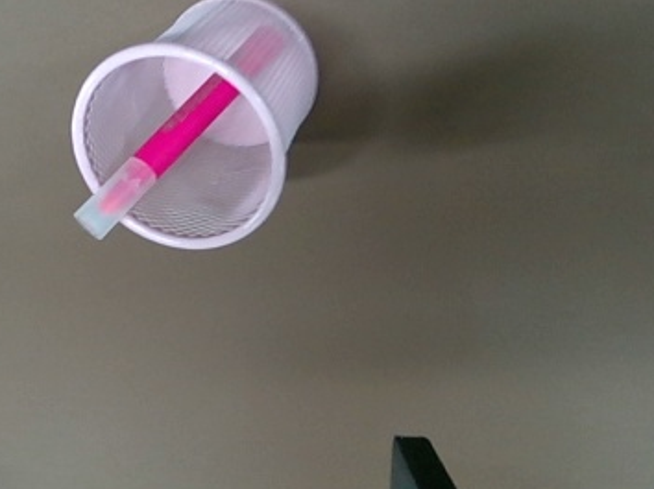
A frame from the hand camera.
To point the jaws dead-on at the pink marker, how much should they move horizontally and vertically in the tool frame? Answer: left: 2.9 cm, up: 5.1 cm
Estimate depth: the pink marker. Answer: 30.3 cm
